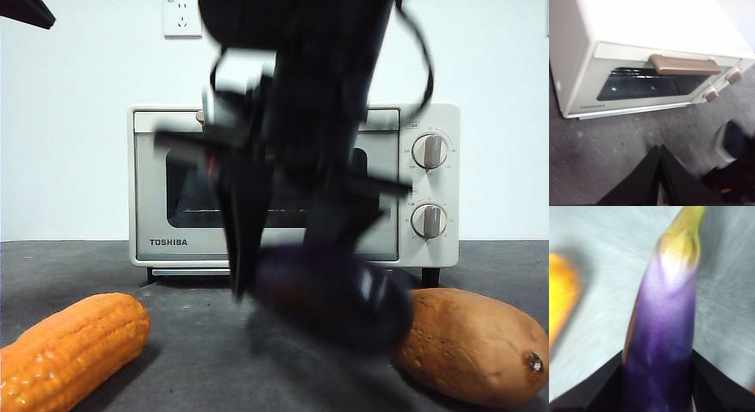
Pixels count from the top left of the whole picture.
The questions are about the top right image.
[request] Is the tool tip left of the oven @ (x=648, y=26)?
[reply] No.
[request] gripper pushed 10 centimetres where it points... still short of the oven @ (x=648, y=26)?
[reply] Yes.
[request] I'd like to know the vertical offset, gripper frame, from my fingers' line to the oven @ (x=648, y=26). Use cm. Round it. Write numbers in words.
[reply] Up eight centimetres.
